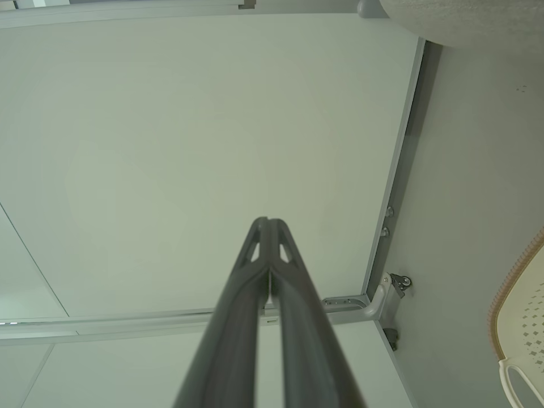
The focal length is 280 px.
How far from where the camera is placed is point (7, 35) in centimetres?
56.8

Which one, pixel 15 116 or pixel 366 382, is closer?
pixel 15 116

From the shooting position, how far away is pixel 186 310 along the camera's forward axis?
3.535 ft

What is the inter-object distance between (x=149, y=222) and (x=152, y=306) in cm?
39.4

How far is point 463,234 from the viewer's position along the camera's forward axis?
0.675m

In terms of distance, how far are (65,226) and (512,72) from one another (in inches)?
46.42

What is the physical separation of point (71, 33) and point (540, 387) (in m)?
1.055

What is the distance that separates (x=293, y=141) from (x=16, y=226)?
0.889 metres

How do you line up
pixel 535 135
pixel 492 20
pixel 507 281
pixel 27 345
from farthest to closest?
pixel 27 345
pixel 535 135
pixel 507 281
pixel 492 20

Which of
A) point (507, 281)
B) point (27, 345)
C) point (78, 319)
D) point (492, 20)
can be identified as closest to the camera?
point (492, 20)

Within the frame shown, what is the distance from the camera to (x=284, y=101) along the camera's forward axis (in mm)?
715

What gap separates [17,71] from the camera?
0.606 metres

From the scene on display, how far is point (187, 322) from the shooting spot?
3.386 feet

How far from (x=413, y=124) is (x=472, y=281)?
0.451 metres

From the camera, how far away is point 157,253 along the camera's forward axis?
919 mm

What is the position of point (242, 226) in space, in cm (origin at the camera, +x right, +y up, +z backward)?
(-9.5, -7.3, -88.7)

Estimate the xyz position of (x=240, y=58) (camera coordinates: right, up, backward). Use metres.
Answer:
(-0.075, 0.347, -0.654)

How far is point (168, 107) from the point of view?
2.271 ft

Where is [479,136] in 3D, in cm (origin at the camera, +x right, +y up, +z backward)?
(44.8, 14.7, -60.9)

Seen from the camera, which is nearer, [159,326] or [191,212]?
[191,212]

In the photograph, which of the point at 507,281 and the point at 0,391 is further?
the point at 0,391

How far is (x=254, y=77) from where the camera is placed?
0.679 m

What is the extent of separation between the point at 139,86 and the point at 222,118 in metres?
0.214
